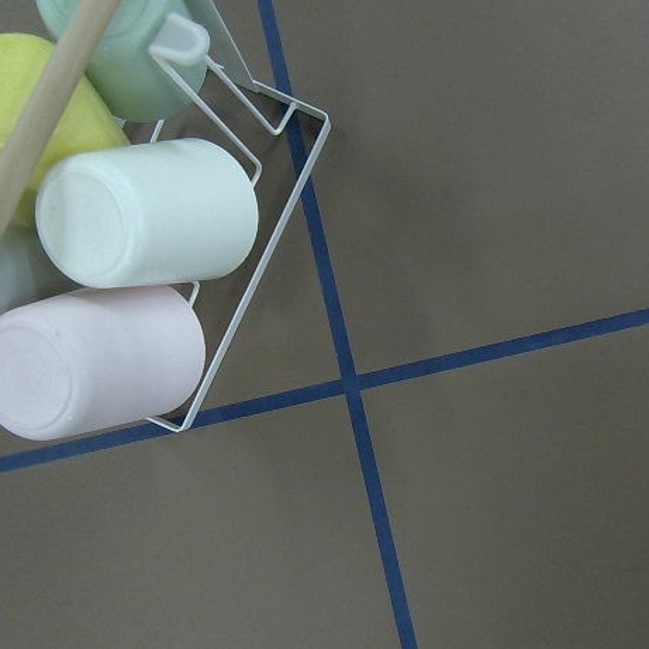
Find the true width of the cup near column 162, row 211. Use centimetres.
6.3 centimeters

Actual length of the cup near column 162, row 211, please. Use centimetres.
10.3 centimeters

Tell me how far into the scene the cup near column 162, row 211 sits, measured from the camera. Use centimetres.
28.5 centimeters

